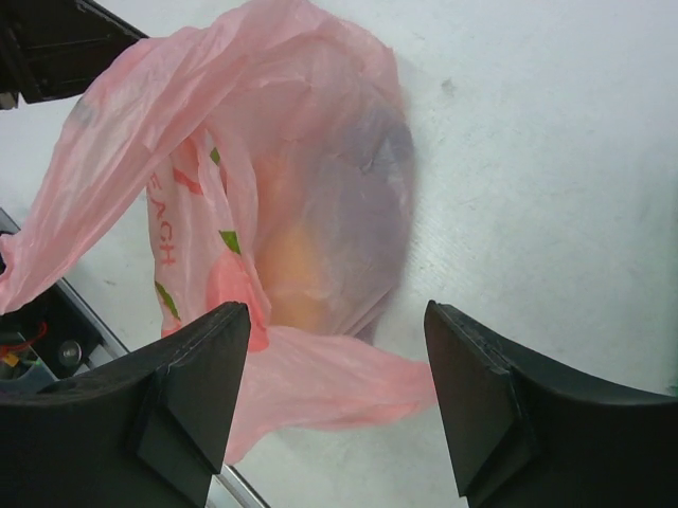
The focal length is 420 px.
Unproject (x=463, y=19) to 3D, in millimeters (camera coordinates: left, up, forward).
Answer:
(-131, 240, 426)

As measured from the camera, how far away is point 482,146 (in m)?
0.408

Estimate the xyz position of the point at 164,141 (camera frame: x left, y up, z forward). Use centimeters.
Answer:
(10.5, 6.8, 25.2)

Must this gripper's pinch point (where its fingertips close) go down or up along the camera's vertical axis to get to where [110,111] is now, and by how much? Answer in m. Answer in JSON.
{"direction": "up", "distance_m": 0.098}

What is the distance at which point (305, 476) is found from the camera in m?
0.410

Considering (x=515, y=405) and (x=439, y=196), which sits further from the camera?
(x=439, y=196)

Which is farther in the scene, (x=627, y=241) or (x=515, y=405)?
(x=627, y=241)

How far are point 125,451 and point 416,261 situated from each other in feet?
1.200

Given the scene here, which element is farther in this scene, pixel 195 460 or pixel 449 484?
pixel 449 484

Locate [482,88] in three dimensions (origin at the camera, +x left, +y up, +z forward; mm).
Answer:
(-146, 164, 414)

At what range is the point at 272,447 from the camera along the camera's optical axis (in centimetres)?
41.9

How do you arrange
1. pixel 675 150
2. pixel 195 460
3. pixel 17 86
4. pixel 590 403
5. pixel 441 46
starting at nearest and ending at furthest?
1. pixel 590 403
2. pixel 195 460
3. pixel 17 86
4. pixel 675 150
5. pixel 441 46

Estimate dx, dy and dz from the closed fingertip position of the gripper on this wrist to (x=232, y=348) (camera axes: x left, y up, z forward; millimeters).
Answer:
(29, -10, -23)

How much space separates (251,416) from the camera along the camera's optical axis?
27.2 cm

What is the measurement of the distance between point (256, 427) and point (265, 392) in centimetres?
2.2

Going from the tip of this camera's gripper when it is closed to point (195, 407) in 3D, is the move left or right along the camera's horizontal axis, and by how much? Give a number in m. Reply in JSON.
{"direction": "left", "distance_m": 0.029}

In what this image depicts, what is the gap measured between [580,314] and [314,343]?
25.5 centimetres

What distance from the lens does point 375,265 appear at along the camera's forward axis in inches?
16.22

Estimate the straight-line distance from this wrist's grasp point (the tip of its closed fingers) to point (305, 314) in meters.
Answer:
0.213

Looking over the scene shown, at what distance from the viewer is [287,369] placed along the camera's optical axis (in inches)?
10.81

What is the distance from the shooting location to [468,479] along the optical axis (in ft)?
0.333

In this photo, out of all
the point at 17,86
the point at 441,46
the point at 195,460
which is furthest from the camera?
the point at 441,46

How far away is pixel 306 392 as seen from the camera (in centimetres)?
26.7

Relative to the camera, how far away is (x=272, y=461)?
1.370 feet

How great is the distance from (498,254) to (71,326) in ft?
1.549

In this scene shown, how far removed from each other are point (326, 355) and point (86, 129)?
194 mm

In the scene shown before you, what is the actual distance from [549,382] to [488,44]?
16.91 inches
